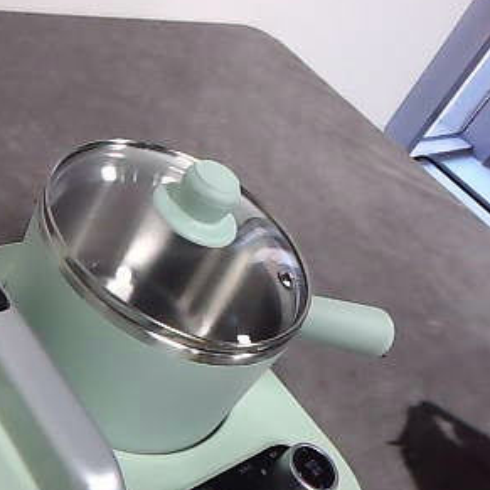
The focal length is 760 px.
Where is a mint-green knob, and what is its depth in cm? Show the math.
Pixel: (197, 204)
Endpoints: (184, 173), (228, 241)
Apparent size = √((228 - 184)² + (241 - 173)²) = 81 px
Actual size ≈ 4.2 cm
Depth = focal length · actual size / apparent size = 760 · 4.2 / 81 = 39.4 cm
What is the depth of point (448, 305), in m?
0.774
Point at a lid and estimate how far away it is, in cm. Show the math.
Pixel: (157, 233)
Endpoints: (63, 160), (291, 336)
Apparent size = √((291 - 63)² + (336 - 160)²) = 288 px
Actual size ≈ 15.4 cm
Depth = focal length · actual size / apparent size = 760 · 15.4 / 288 = 40.6 cm
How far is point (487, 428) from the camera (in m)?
0.651
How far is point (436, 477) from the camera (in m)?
0.108
